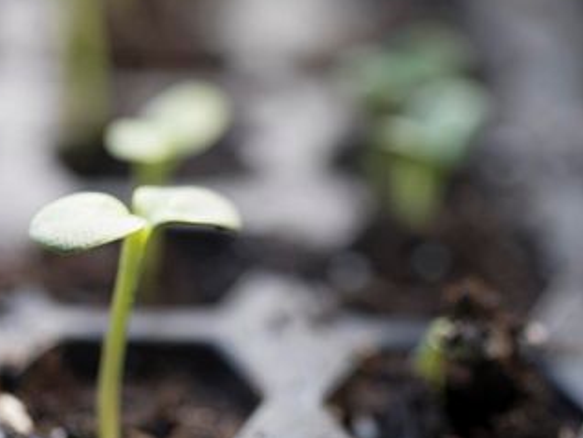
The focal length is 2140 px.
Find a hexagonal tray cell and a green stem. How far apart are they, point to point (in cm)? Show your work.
Hexagonal tray cell: at (151, 396), depth ≈ 36.5 cm
Green stem: at (118, 341), depth ≈ 32.8 cm
Gap in the image plane ≈ 1.2 cm
Depth gap = 36.5 − 32.8 = 3.7 cm
Straight-line distance = √(gap in the image plane² + depth gap²) = √(1.2² + 3.7²) = 3.9 cm
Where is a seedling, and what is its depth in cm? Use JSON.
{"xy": [134, 235], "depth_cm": 31.8}
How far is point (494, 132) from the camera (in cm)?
46.4
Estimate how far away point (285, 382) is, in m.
0.361
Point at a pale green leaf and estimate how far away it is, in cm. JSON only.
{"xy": [83, 222], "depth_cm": 30.4}
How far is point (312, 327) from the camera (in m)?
0.381
